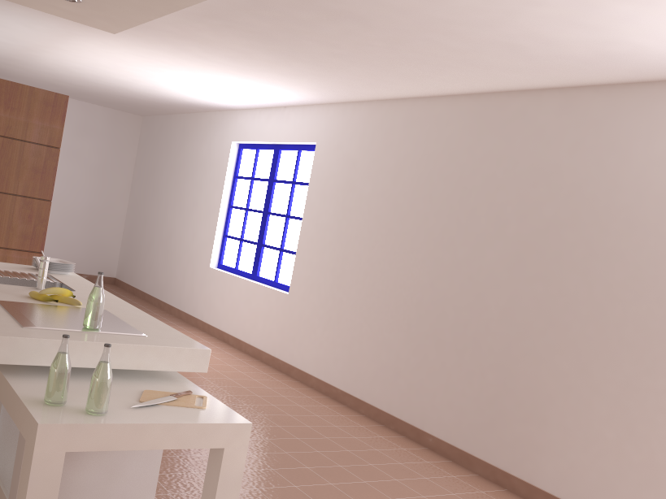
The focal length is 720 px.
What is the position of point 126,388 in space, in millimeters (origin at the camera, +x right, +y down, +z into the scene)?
(-775, 523, 2673)

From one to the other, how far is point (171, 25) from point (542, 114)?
2.47m

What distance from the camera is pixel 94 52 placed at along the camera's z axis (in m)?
6.19

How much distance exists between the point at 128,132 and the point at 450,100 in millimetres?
6386

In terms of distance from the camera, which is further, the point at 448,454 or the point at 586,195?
the point at 448,454

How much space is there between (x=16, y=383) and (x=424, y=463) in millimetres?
2895

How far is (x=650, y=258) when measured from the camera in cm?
391

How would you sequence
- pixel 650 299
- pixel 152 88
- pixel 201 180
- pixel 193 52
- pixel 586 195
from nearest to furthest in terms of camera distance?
pixel 650 299 < pixel 586 195 < pixel 193 52 < pixel 152 88 < pixel 201 180

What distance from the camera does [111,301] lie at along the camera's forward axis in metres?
3.72

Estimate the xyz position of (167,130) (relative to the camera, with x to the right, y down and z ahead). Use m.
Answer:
(-2.21, -1.59, 9.66)

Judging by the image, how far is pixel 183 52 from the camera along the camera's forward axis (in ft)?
18.1

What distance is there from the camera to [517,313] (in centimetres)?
457

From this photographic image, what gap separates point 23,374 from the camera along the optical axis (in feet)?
8.54

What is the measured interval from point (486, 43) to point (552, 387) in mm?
2012

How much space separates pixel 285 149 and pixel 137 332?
15.0ft

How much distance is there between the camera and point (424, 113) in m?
5.55

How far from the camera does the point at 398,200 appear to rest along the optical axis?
5649mm

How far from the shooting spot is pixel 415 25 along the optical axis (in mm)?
3806

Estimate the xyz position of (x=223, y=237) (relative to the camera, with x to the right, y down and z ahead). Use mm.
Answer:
(-1247, -133, 8162)

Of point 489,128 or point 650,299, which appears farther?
point 489,128

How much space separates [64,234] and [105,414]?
8.37 meters

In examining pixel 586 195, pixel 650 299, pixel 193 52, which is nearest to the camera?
pixel 650 299
